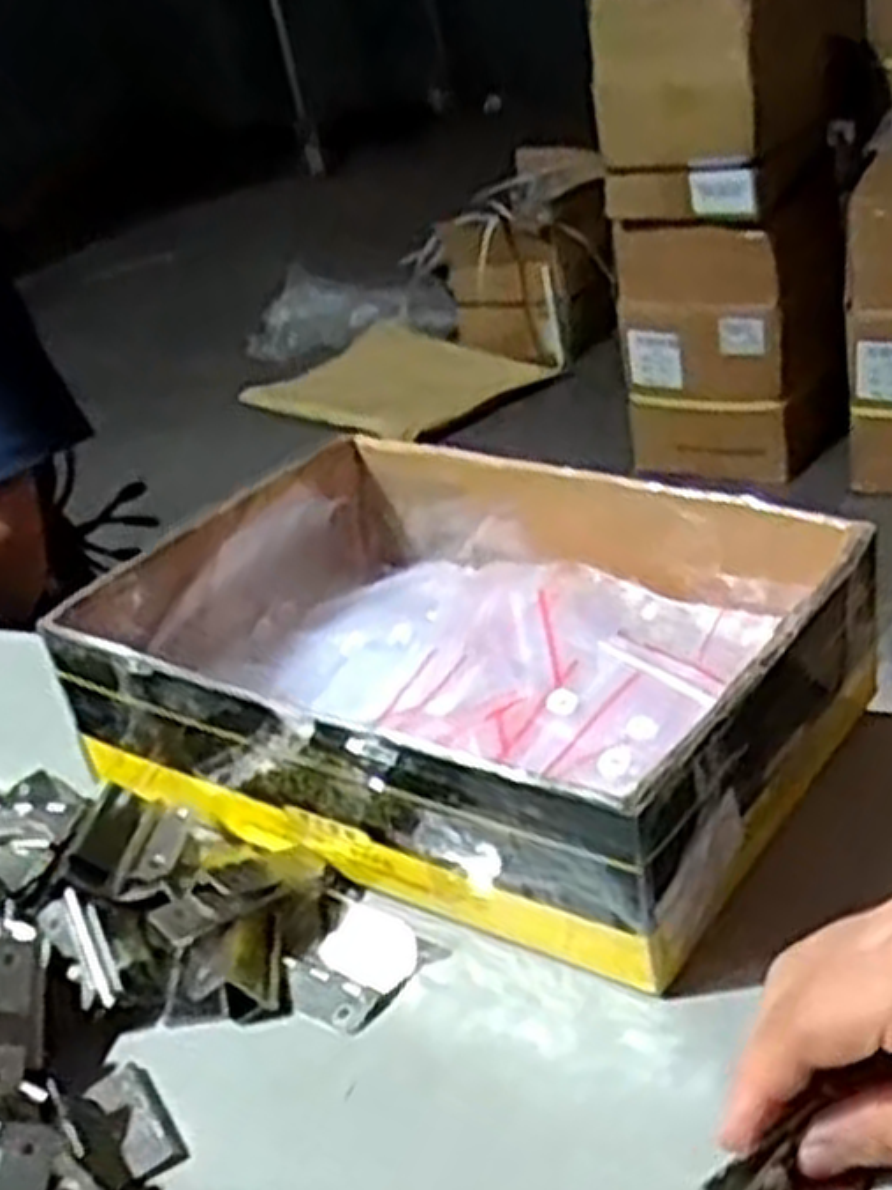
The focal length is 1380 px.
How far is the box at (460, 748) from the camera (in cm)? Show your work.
Opposite edges: (54, 609), (759, 861)
True span ≈ 27.7 cm
Apparent span = √((759 − 54)² + (861 − 609)²) = 749 px
Depth = focal length × true span ÷ apparent span = 1380 × 27.7 ÷ 749 = 51.0 cm
